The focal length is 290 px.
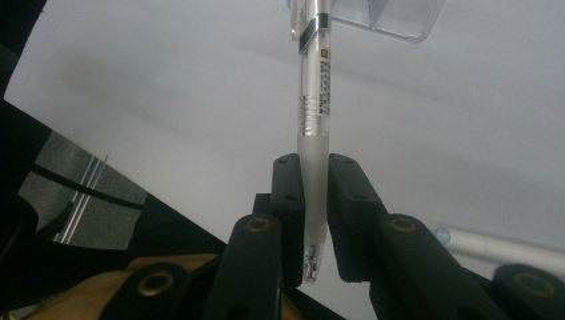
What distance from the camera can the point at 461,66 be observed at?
211 millimetres

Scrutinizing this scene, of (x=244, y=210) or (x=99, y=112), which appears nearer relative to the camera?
(x=244, y=210)

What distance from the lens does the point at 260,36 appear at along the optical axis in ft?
0.88

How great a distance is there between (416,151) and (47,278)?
0.47 meters

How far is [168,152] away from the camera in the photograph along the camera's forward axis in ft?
0.93

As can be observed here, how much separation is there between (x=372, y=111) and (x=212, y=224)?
0.17 m

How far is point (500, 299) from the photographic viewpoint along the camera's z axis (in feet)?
0.17

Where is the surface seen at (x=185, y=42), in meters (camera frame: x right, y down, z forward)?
(-0.099, -0.121, 0.295)

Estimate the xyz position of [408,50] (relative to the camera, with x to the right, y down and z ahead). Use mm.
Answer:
(98, -86, 225)

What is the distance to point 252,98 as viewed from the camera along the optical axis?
26.2 centimetres

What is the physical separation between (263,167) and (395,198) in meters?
0.11

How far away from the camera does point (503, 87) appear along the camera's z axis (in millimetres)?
201

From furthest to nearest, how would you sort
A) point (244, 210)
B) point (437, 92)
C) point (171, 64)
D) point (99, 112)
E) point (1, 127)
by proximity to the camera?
point (1, 127)
point (99, 112)
point (171, 64)
point (244, 210)
point (437, 92)

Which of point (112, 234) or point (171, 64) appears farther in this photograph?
point (112, 234)

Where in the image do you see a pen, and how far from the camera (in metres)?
(313, 134), 0.084 metres

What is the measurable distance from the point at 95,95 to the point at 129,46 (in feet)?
0.22

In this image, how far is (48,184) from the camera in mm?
1196

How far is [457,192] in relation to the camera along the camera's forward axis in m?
0.20
